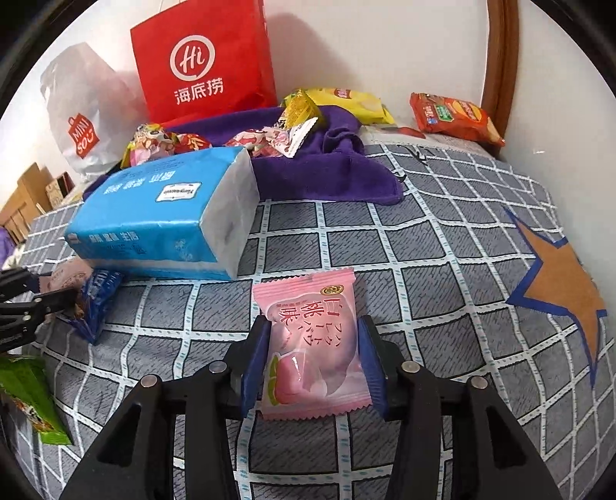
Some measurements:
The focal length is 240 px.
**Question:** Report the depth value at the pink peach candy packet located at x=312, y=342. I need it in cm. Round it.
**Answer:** It's 10cm away.

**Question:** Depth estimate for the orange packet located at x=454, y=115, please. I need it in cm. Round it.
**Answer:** It's 31cm away.

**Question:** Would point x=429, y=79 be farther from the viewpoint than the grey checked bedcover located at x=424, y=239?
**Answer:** Yes

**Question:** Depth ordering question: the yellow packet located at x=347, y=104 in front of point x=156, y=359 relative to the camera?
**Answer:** No

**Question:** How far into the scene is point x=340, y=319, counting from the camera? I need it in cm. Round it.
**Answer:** Roughly 11cm.

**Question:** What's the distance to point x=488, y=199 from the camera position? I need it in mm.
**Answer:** I'd say 193mm.

